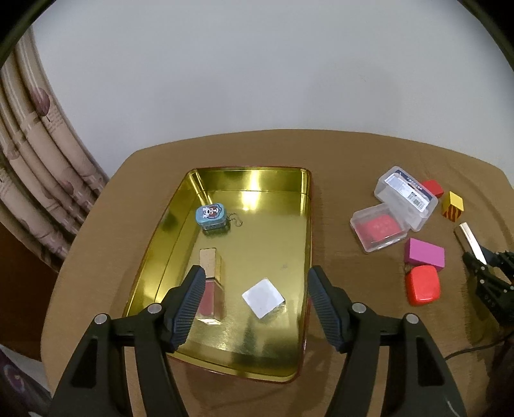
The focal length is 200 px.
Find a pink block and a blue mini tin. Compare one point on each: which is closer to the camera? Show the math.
Pink block: at (420, 252), depth ≈ 17.2 cm
Blue mini tin: at (211, 216), depth ≈ 25.0 cm
Comparison: 17.2 < 25.0
Closer to the camera: pink block
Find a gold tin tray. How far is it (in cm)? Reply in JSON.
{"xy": [266, 242], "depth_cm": 23.9}
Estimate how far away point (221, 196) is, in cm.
29.7
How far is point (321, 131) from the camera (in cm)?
37.0
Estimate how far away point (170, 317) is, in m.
0.069
